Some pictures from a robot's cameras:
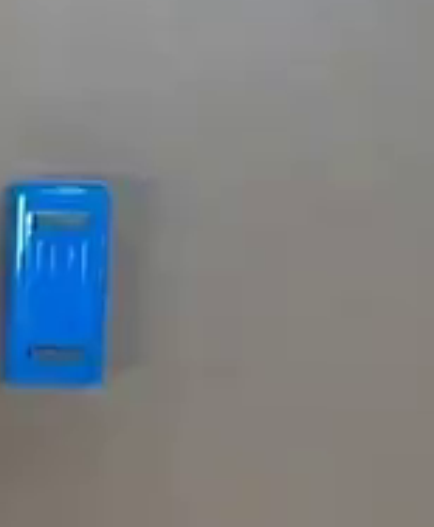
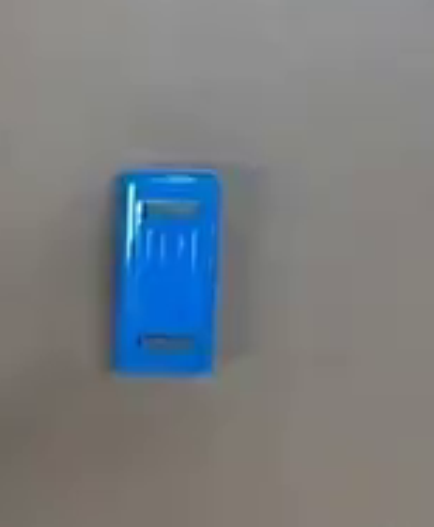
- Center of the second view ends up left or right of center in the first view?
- Left.
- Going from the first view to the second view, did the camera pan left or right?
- Left.
